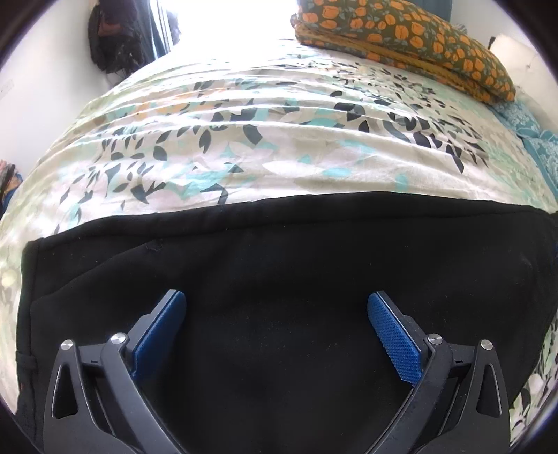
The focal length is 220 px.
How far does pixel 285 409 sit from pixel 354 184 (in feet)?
0.501

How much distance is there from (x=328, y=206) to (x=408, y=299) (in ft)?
0.244

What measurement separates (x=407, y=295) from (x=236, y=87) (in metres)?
0.331

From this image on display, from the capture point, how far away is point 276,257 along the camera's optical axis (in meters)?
0.113

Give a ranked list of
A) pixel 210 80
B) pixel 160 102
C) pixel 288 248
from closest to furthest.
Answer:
pixel 288 248 → pixel 160 102 → pixel 210 80

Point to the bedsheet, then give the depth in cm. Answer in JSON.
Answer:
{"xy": [244, 140], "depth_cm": 18.0}

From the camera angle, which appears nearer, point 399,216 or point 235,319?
point 235,319

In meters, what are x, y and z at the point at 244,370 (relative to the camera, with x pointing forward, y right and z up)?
(0.087, -0.015, -0.066)

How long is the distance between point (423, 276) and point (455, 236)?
5.4 centimetres

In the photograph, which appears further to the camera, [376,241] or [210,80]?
[210,80]

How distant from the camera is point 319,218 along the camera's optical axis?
0.409ft

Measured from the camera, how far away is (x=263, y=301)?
4.13 inches

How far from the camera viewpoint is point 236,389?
81mm

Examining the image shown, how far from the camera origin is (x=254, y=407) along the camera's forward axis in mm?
76

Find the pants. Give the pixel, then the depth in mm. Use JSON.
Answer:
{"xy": [279, 279], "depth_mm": 109}

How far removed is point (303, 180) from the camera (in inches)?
6.08

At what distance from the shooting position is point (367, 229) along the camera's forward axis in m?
0.123

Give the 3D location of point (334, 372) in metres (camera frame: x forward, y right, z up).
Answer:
(0.085, 0.028, -0.068)

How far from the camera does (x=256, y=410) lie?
7.5 cm
